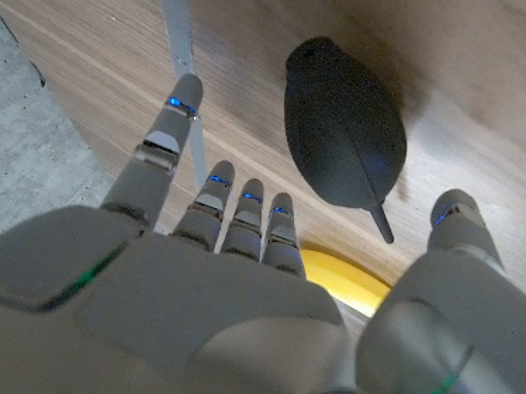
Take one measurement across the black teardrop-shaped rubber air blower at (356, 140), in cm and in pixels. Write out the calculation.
True size ≈ 5.2 cm
Endpoints: (287, 140), (405, 140)
Size in the image = 405 - 287 = 118 px
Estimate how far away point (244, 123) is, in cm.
23.2
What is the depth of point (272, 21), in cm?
15.4
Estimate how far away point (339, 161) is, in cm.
13.1
